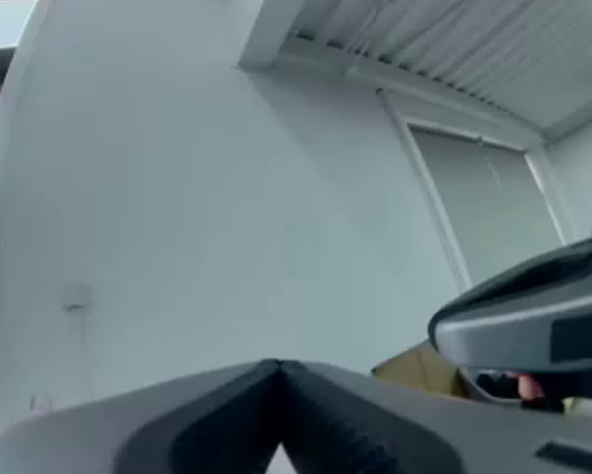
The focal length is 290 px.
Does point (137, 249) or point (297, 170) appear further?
point (297, 170)

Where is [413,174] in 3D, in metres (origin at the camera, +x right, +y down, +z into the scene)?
(0.790, -0.412, 1.849)

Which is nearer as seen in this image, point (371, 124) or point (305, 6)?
point (305, 6)

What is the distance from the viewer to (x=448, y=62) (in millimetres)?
2164

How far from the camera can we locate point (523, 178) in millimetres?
3514

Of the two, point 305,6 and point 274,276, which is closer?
point 274,276

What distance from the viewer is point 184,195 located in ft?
3.576

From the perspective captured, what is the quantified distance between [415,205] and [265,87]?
1144 millimetres

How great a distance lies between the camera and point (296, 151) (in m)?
1.429

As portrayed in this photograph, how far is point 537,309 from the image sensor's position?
9.6cm

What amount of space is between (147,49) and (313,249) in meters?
1.344

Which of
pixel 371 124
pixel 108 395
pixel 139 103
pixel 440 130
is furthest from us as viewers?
pixel 440 130

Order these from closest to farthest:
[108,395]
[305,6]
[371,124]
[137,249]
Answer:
[108,395], [137,249], [305,6], [371,124]

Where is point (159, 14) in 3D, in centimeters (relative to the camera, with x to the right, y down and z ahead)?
(-81.2, -133.1, 134.8)

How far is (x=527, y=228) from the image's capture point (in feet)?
9.924

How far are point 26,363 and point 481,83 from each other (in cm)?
389.6

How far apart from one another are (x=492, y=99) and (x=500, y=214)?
1.381m

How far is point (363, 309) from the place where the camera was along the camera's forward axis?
1.293 meters

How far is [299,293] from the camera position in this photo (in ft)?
3.859

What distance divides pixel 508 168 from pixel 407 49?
8.003 ft

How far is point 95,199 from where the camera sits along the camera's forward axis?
92.4 cm

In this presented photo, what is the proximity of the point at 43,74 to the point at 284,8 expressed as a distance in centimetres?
121.1

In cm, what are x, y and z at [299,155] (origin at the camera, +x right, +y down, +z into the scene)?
(2.1, -41.5, 143.2)
